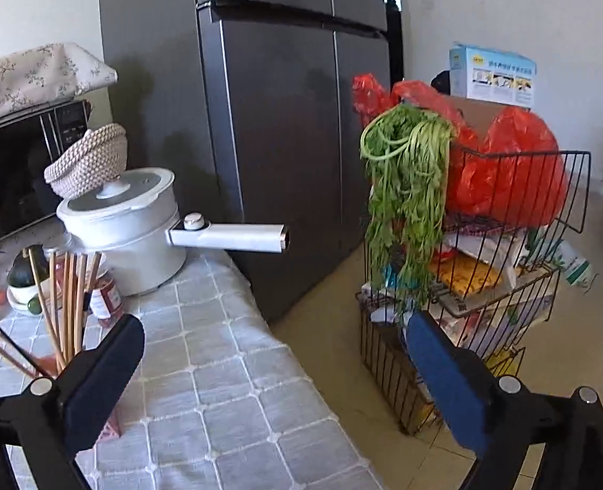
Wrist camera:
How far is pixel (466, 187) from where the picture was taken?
It's roughly 0.270 meters from the lens.
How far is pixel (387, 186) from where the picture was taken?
It's roughly 0.347 meters from the lens.
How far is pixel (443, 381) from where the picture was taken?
It's roughly 0.084 meters from the lens.
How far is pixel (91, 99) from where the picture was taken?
It's roughly 0.826 meters from the lens.
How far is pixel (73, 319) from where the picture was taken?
It's roughly 0.301 meters from the lens.
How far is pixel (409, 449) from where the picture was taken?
It's roughly 0.565 meters from the lens.
